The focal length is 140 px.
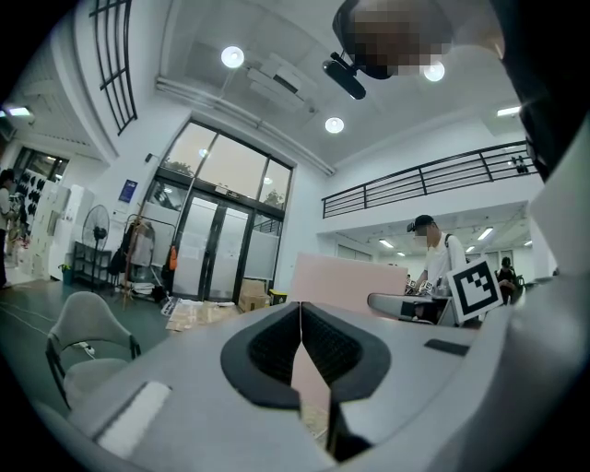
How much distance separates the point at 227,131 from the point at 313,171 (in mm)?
2950

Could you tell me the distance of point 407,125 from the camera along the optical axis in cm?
255.9

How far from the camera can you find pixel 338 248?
4.999 m

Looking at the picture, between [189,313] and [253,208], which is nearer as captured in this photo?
[189,313]

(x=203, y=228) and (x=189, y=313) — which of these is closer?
(x=189, y=313)

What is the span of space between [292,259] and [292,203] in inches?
61.94

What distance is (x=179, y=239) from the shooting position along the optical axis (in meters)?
2.384

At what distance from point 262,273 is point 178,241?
207.5 centimetres

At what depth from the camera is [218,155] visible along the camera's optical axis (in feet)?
9.912

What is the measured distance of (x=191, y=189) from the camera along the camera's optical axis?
8.410 ft

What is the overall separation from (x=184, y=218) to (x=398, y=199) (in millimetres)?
4675

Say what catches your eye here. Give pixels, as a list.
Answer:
- folder [347, 282]
- person [433, 262]

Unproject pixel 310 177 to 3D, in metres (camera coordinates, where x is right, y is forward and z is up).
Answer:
(0.470, 4.391, 1.895)

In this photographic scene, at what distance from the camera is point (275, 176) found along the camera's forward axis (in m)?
3.992

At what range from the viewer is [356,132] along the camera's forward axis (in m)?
3.513

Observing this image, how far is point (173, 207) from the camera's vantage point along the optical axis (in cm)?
235.8

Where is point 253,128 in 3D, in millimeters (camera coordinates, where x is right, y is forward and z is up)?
(-1182, 3205, 2931)
